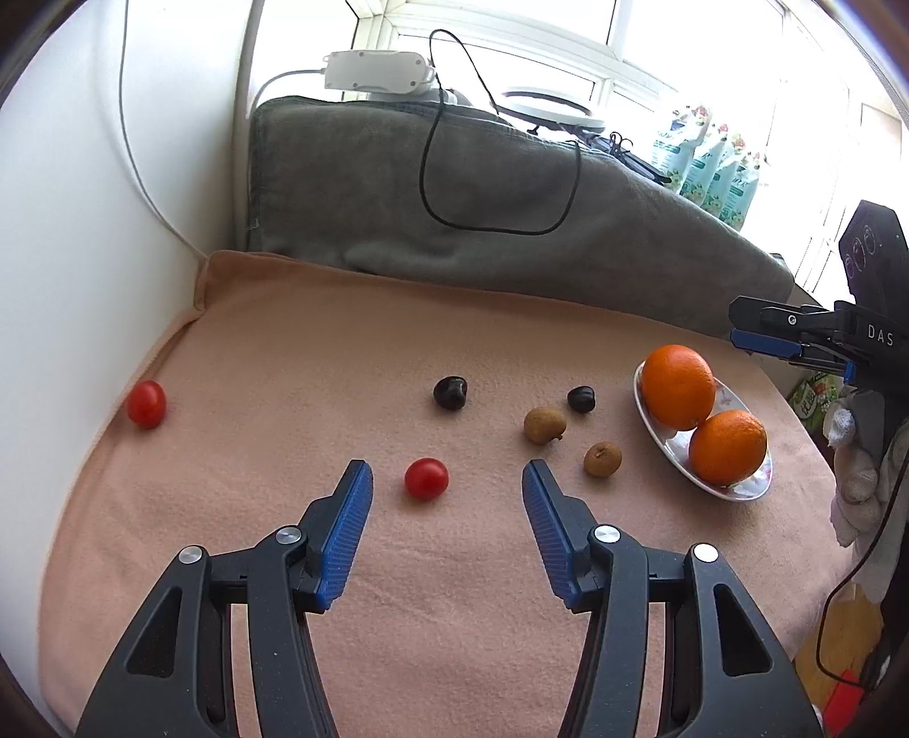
### When the large orange @ (676,377) is spotted after the red cherry tomato @ (427,475) during a straight side-to-side glance across the photo, toward which side, right or left, is the glance moving?
right

### If the image is cropped to the columns between its left edge and the large orange @ (676,377)'s center, is the red cherry tomato @ (427,475)'s center inside the crop?
yes

### If this photo were placed immediately to the left of another photo, would the plate @ (737,493) be closer to the join than to this photo's outer edge?
yes

